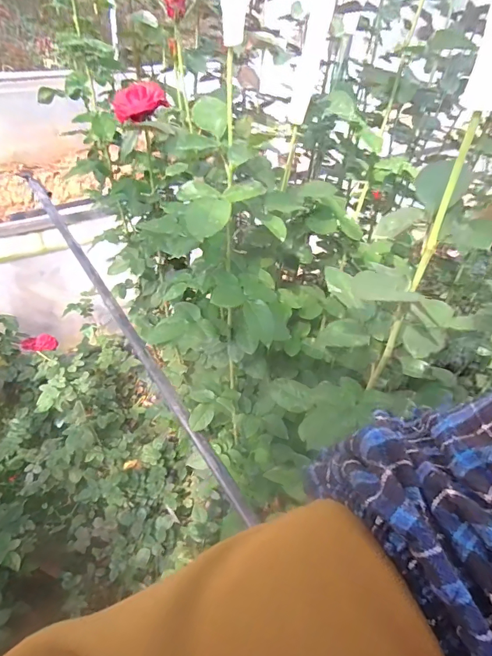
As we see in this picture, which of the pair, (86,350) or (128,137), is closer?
(128,137)

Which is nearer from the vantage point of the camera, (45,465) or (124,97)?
(124,97)

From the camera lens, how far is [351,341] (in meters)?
0.38

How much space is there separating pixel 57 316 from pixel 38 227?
295 mm

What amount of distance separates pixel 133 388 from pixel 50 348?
347mm

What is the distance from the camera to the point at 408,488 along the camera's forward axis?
0.402ft

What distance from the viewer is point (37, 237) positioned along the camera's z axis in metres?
1.25

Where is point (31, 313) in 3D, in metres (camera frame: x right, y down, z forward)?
(-0.710, -0.041, 1.303)

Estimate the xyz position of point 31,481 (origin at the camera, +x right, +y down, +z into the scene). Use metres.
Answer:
(-0.614, 0.442, 1.062)

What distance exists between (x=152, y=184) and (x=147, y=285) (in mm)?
276

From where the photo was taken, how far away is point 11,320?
126.0cm

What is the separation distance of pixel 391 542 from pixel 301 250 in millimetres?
526

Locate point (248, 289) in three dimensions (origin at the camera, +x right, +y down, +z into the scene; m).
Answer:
(0.001, -0.041, 0.487)

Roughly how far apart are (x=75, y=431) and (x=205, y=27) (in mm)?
984

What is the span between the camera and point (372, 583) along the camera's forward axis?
0.11 m

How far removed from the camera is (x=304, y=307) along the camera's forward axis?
0.68 m

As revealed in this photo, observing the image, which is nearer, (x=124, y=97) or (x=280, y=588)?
(x=280, y=588)

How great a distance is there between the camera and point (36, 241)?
49.23 inches

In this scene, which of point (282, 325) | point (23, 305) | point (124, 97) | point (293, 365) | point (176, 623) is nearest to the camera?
point (176, 623)

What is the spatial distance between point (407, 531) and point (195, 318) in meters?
0.45

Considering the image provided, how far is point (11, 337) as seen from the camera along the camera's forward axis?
1.29 meters

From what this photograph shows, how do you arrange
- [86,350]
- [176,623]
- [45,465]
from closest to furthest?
1. [176,623]
2. [45,465]
3. [86,350]

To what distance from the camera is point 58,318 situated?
1365 millimetres
